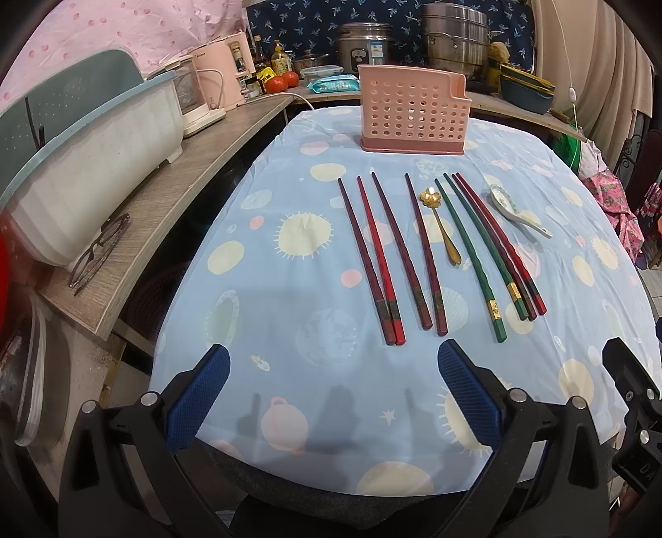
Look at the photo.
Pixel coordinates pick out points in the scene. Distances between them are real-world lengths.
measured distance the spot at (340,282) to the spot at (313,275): 2.8 centimetres.
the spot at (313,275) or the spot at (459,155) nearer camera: The spot at (313,275).
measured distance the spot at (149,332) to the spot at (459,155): 67.2 centimetres.
